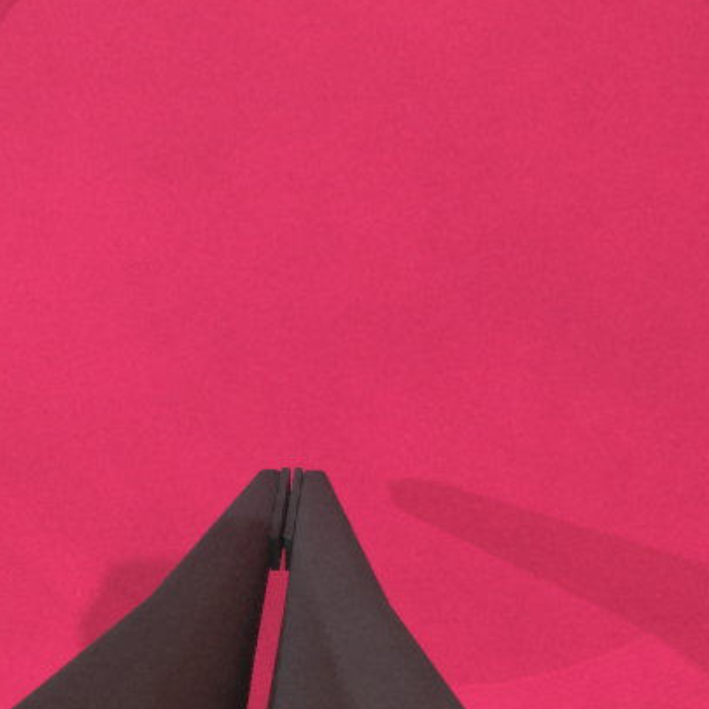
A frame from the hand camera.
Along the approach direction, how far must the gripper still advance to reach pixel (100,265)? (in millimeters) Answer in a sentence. Along the gripper's pointing direction, pixel (100,265) lies ahead of the fingertips by 13 mm.
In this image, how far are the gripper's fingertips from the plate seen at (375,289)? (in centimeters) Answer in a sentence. From the fingertips, the distance to the plate seen at (375,289) comes to 3.6 cm.
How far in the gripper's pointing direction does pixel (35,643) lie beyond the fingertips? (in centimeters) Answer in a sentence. Ignoring sideways offset, pixel (35,643) is ahead of the fingertips along the approach axis by 2.2 cm.
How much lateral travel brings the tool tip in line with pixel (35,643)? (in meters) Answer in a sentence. I need to move sideways to line up with pixel (35,643), and the move is 0.064 m left.
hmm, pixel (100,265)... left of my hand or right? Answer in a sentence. For alignment with pixel (100,265), the direction of travel is left.
